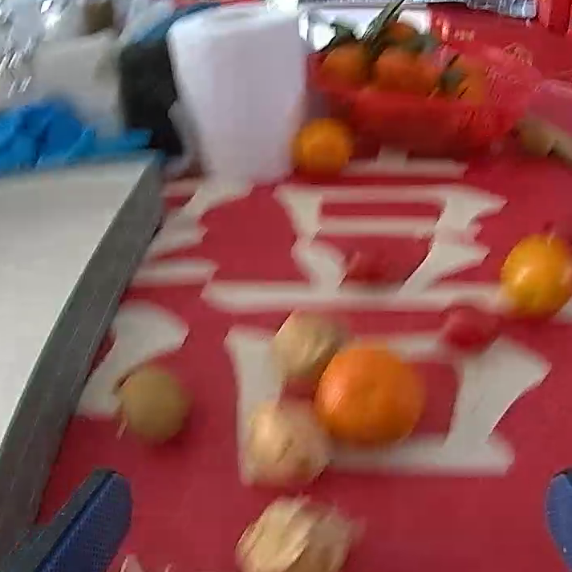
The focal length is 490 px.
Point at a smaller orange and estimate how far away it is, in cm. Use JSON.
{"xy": [324, 144], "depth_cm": 25.6}
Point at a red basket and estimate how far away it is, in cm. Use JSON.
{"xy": [427, 126], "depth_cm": 26.1}
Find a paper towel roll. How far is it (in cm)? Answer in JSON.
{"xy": [235, 57], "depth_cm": 21.6}
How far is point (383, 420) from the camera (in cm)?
14.3
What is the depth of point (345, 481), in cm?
15.6
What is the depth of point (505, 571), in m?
0.134
